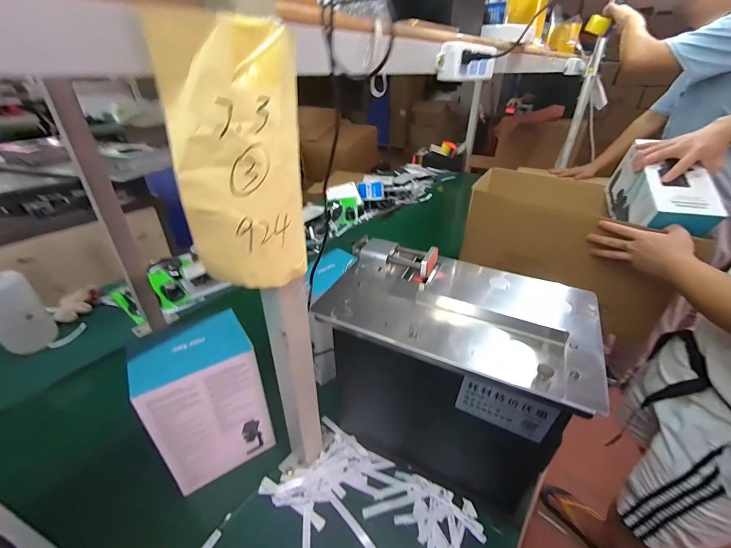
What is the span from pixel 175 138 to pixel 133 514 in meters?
0.587

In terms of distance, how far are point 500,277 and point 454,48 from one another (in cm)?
36.2

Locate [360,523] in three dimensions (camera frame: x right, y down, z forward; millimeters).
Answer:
(-7, 365, 481)

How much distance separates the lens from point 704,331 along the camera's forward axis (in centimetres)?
60.2

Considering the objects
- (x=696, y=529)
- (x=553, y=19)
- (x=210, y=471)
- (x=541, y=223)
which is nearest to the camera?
(x=210, y=471)

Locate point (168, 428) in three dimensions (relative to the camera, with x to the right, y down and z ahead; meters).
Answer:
(-0.264, 0.208, 0.441)

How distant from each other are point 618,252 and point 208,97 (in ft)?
2.670

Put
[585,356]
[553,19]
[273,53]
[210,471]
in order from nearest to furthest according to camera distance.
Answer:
[273,53], [585,356], [210,471], [553,19]

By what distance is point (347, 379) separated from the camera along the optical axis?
24.89 inches

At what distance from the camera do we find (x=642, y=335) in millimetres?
763

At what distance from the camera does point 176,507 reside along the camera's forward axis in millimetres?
536

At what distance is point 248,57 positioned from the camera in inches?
9.78

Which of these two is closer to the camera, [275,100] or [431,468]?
[275,100]

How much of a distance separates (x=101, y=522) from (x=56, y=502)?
90 mm

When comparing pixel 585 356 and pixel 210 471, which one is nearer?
pixel 585 356

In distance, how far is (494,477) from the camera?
1.685ft

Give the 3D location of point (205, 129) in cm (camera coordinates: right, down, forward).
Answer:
(-12.4, -11.1, 25.4)

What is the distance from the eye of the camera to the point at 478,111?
2.066 meters

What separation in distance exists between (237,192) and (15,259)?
1.887m

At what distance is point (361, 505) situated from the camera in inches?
19.69

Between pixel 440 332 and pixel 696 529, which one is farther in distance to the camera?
pixel 696 529

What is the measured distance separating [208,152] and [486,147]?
8.361ft

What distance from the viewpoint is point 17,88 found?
1.442m
